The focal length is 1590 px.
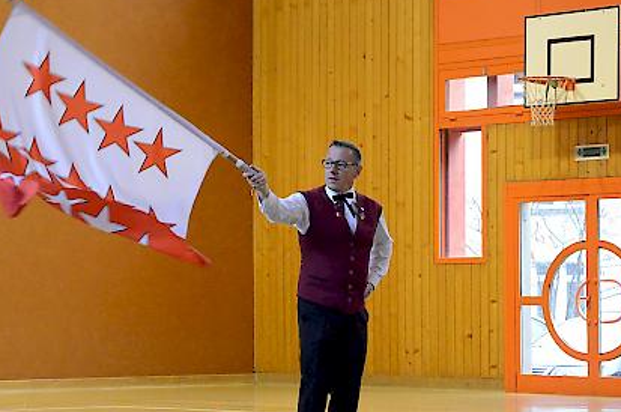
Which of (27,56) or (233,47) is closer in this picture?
(27,56)

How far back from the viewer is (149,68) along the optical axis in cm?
2147

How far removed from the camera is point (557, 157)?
1952 centimetres

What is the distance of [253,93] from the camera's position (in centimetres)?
2248

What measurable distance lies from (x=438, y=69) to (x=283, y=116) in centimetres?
257

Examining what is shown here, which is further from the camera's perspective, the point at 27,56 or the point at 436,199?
the point at 436,199

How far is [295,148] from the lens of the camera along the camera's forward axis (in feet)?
72.1

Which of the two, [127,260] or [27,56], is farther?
[127,260]

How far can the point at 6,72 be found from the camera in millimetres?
8333

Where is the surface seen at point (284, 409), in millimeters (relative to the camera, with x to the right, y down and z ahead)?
(-266, 2122, 16484)

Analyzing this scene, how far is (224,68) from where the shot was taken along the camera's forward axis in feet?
73.1

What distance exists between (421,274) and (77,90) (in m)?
12.5

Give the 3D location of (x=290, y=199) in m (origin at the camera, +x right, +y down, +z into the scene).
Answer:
(-0.11, -0.04, 8.56)

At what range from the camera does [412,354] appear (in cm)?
2065

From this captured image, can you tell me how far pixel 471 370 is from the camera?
2011 centimetres

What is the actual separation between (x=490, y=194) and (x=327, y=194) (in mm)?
11522

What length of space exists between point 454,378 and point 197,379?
144 inches

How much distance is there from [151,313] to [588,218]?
601cm

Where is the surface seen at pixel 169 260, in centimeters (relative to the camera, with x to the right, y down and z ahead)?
(-193, 75, 2158)

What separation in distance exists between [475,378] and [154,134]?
12.0m

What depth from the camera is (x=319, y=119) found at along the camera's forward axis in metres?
21.7
